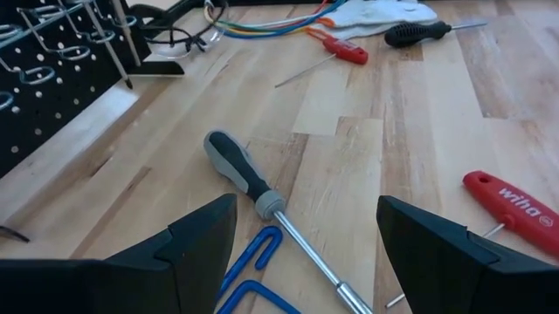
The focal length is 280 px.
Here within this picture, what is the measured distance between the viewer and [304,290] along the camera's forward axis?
182mm

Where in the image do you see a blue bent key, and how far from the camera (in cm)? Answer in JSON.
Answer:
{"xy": [258, 261], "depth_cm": 19.6}

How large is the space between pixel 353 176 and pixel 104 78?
32.3cm

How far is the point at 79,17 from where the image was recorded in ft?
0.979

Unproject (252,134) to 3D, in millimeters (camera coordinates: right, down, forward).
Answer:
(-31, -28, 297)

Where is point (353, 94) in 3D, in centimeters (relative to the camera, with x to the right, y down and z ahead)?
(8.2, -7.7, 32.8)

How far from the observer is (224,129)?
0.311m

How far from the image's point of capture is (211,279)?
0.081 meters

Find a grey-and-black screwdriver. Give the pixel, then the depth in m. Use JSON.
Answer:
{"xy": [249, 178], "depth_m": 0.228}

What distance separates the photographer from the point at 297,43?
0.446m

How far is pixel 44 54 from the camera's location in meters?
0.277

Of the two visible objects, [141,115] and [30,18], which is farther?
[141,115]

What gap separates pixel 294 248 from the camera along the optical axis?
20.3 centimetres

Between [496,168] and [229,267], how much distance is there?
0.226m

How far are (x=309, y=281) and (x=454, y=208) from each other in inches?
4.78

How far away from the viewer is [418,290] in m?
0.080

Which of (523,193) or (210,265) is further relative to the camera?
(523,193)

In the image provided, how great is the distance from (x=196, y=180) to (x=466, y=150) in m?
0.244

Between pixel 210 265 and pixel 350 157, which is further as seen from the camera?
pixel 350 157
